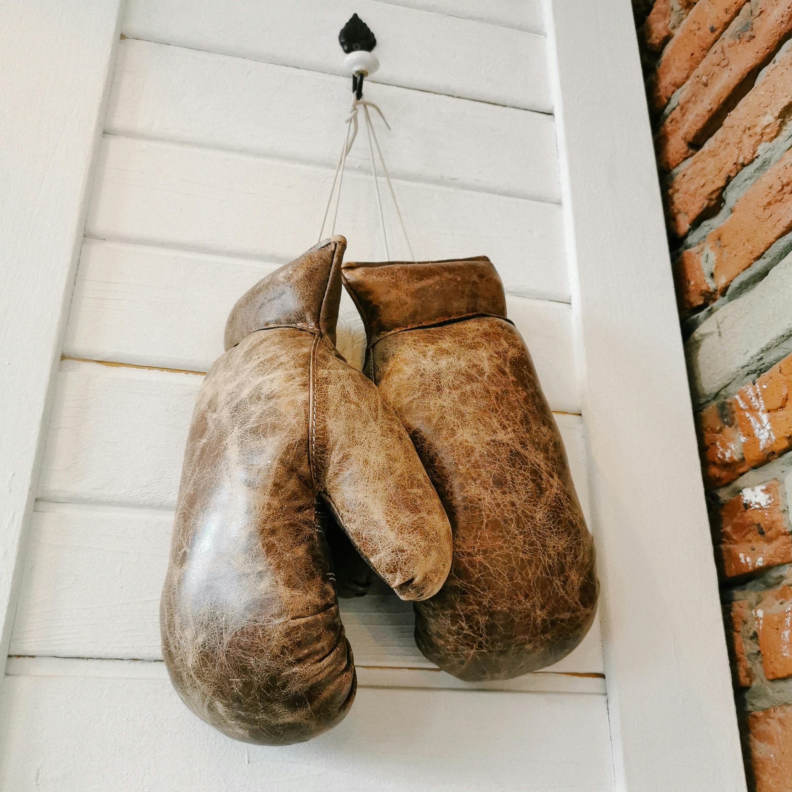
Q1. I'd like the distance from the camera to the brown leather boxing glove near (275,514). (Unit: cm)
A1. 59 cm

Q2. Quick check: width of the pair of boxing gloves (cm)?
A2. 25 cm

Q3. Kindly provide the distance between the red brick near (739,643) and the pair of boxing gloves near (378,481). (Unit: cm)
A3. 31 cm

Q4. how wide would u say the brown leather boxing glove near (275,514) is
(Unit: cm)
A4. 15 cm

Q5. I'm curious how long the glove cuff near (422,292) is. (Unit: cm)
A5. 10 cm

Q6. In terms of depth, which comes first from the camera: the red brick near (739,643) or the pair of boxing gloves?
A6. The pair of boxing gloves

